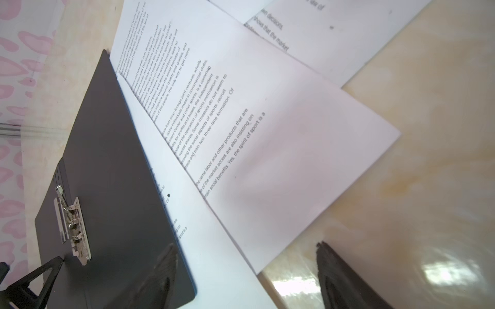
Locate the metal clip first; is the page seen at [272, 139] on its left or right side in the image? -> right
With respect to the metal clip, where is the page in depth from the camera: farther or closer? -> closer
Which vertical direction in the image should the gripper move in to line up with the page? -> up
